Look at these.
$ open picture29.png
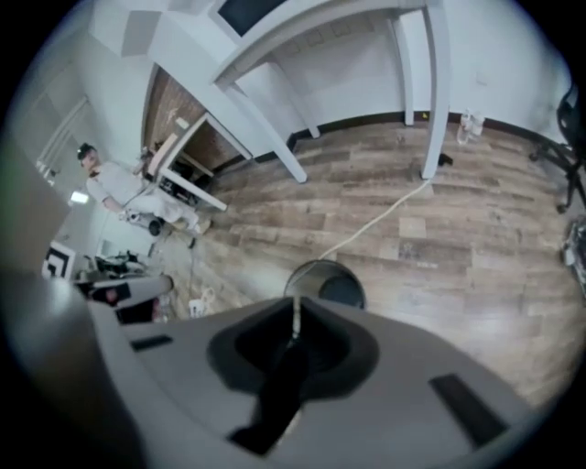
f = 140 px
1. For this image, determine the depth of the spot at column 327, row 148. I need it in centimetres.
94.3 centimeters
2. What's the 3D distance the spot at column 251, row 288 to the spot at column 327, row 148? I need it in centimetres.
112.3 centimeters
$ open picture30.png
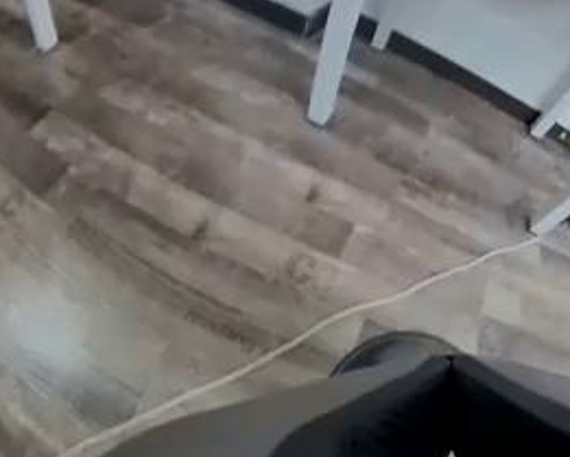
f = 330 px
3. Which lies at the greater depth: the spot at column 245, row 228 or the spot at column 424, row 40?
the spot at column 424, row 40
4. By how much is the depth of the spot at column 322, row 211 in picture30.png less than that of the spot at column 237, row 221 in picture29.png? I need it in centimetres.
34.7 centimeters
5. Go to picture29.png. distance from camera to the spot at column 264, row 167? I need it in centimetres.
129.0 centimeters
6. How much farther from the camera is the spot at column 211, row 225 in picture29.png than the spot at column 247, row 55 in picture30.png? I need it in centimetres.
35.6 centimeters
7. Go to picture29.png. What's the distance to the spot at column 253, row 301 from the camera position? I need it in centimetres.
74.8 centimeters
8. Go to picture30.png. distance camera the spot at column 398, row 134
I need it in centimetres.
94.0 centimeters
